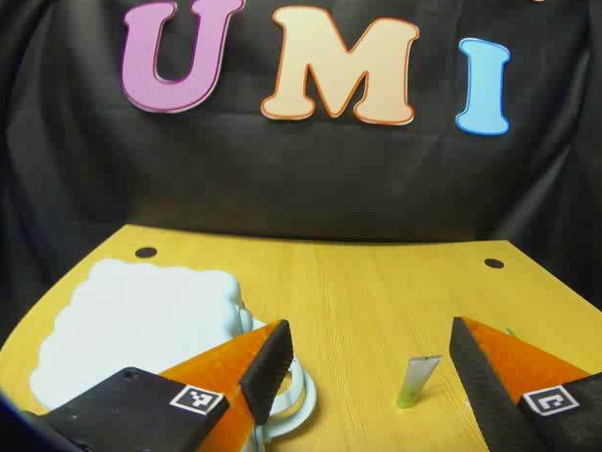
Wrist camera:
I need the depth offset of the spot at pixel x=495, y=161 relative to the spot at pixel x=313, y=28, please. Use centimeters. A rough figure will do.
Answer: 15
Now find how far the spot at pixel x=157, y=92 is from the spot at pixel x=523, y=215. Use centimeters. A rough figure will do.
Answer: 112
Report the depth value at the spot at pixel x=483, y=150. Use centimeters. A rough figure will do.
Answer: 68
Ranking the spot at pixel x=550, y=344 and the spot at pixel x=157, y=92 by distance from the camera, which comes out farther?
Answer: spot at pixel x=157, y=92
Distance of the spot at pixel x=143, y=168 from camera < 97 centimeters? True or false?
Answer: True.
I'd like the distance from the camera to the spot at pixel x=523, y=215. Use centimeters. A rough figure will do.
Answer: 80
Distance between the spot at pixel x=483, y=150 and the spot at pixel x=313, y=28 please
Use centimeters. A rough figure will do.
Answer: 55
